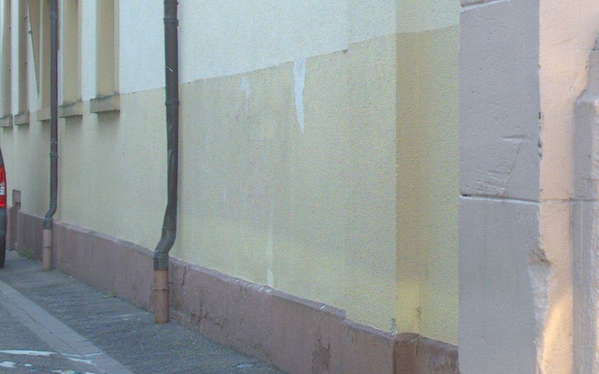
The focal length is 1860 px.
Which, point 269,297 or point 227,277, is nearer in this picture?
point 269,297

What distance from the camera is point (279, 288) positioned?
10950 millimetres

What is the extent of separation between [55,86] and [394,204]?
15.7 metres

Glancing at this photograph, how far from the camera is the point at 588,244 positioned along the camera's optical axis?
3.00 meters

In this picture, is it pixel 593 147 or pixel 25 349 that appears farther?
pixel 25 349

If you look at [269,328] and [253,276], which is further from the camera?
[253,276]

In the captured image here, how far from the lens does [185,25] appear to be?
13.8 meters

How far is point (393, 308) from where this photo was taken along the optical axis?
8.18 m

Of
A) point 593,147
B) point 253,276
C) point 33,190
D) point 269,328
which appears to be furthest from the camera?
point 33,190

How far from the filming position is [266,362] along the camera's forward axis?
11.2 meters

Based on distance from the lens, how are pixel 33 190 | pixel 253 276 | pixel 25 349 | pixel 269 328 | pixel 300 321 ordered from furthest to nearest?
pixel 33 190 > pixel 25 349 > pixel 253 276 > pixel 269 328 > pixel 300 321

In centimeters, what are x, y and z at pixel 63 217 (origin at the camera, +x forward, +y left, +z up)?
(2137, 270, -35)

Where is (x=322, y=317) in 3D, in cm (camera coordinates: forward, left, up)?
(981, -12, -68)

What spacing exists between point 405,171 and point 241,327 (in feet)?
13.4

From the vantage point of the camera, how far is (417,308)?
8.04m

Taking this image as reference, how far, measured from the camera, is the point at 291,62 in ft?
35.0

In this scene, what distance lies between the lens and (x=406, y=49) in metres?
8.00

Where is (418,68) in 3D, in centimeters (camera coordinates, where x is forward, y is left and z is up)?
(803, -52, 51)

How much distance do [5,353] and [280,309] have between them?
249 cm

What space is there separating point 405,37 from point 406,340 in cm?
131

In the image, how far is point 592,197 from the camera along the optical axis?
3017 mm

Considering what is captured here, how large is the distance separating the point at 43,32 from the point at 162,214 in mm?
11365

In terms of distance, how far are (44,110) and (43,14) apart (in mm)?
1780
